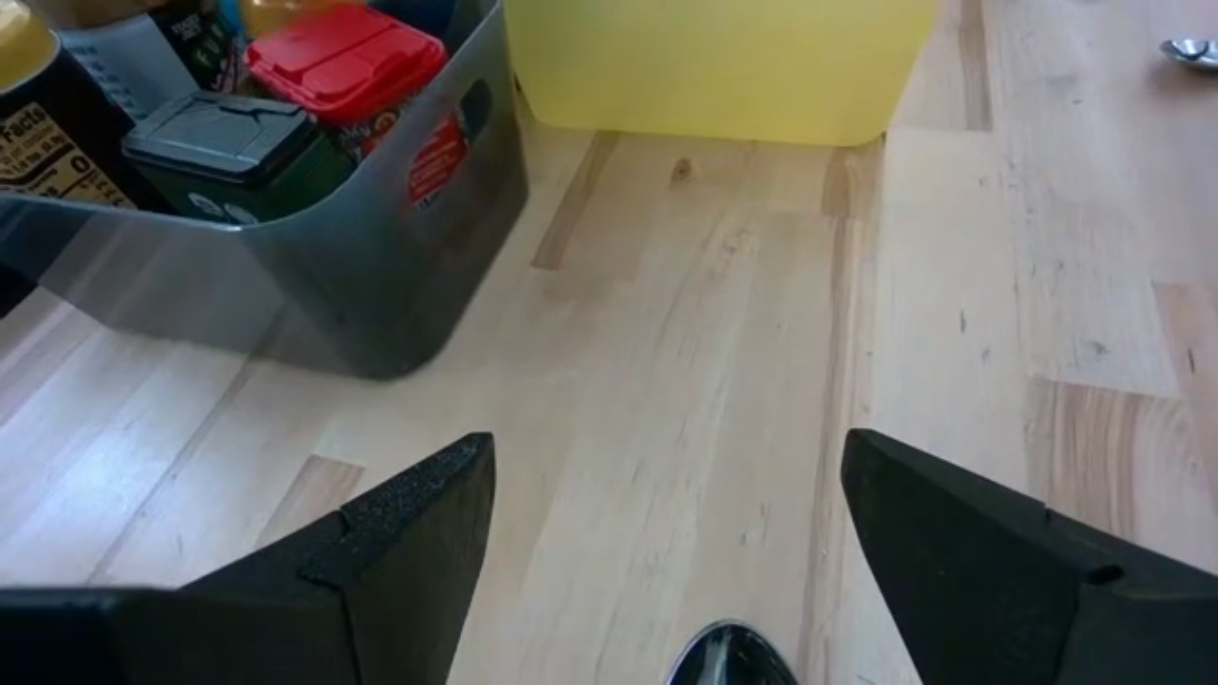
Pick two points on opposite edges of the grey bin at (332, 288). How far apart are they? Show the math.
Actual span ~ 17.8 cm
Edge pixels: (105, 323), (521, 150)
Span in the image = sqrt((521 - 105)**2 + (323 - 150)**2) = 451 px
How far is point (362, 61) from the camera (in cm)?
18.9
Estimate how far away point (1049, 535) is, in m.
0.07
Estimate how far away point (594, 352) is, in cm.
21.8
